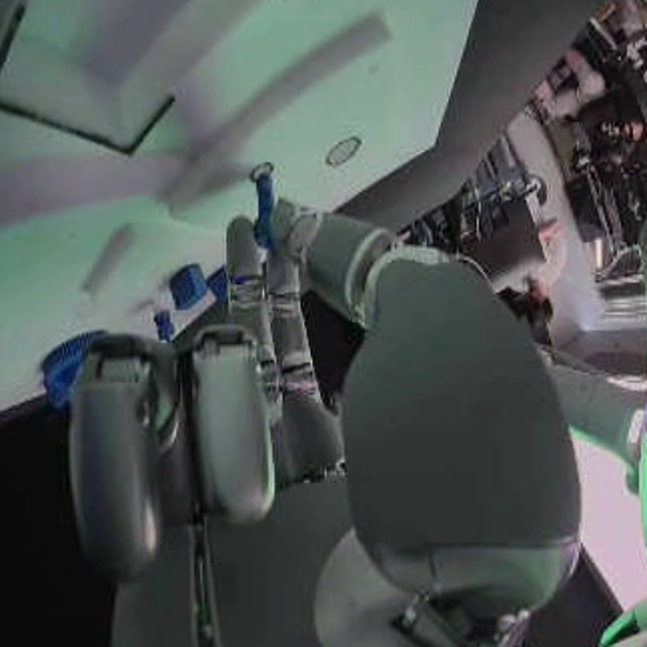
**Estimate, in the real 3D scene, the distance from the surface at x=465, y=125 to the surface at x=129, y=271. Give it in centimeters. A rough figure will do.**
~29 centimeters

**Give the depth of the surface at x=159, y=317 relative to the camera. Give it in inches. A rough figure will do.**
~7 inches

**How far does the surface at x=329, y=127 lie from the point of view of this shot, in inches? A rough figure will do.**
~5 inches

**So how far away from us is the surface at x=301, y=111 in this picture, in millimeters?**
~98 millimeters

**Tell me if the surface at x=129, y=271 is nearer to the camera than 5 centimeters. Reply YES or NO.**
NO

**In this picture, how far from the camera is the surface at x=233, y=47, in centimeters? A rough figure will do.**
~6 centimeters

